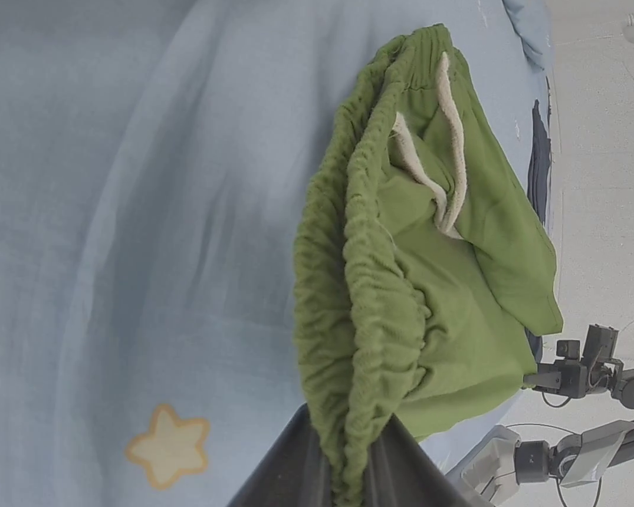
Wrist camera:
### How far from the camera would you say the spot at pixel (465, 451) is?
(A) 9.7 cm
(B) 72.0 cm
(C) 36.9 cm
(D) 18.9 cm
C

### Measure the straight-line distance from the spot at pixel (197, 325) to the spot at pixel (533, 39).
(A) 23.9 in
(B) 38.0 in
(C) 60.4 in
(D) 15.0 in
B

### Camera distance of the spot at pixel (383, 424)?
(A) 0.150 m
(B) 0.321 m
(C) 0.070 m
C

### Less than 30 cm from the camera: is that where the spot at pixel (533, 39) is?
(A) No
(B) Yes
A

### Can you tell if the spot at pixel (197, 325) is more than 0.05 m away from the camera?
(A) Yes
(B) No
A

